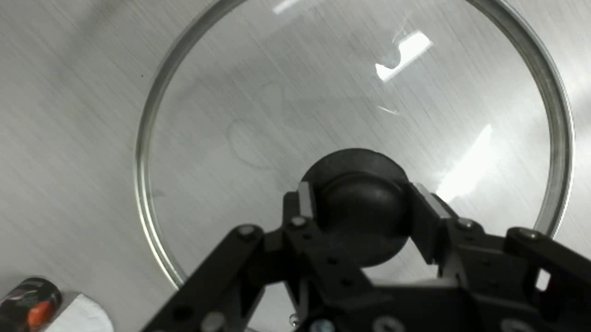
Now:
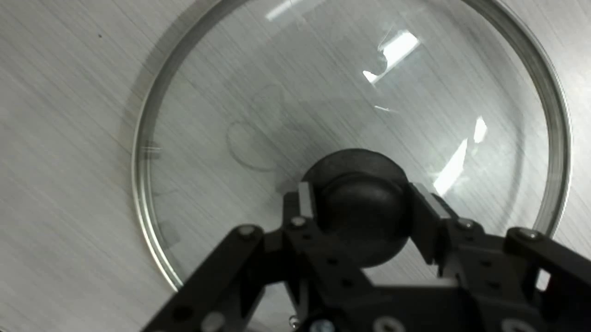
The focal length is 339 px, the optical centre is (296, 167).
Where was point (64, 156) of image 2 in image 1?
[110, 158]
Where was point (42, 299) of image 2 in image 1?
[84, 262]
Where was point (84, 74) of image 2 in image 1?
[129, 102]
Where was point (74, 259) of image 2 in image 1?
[110, 233]
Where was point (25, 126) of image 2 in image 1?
[84, 136]
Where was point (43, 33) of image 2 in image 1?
[103, 73]
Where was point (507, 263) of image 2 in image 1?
on the gripper
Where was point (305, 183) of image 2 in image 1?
on the gripper
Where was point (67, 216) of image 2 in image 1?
[108, 201]
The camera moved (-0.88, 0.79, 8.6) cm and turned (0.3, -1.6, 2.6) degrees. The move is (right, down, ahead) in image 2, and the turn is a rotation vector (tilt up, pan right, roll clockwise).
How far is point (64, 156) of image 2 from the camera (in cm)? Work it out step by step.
Match in image 1: (110, 158)
Lens distortion: small
Corrected for the turn = (110, 158) rotated by (-0.3, 1.6, -2.6) degrees = (122, 168)
Shift in x = 122 - 64 = 58 px
Pixels from centre = 122 - 296 = -174 px
Depth = (focal length * move right - pixels from centre * move ahead) / shift = (339 * (-0.88) - (-174) * 8.6) / 58 = (-298.32 - (-1496.4)) / 58 = 1198.08 / 58 = 20.7 cm
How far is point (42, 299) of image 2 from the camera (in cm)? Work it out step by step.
Match in image 1: (84, 262)
Lens distortion: small
Corrected for the turn = (84, 262) rotated by (-0.3, 1.6, -2.6) degrees = (101, 271)
Shift in x = 101 - 42 = 59 px
Pixels from centre = 101 - 296 = -195 px
Depth = (focal length * move right - pixels from centre * move ahead) / shift = (339 * (-0.88) - (-195) * 8.6) / 59 = (-298.32 - (-1677)) / 59 = 1378.68 / 59 = 23.4 cm
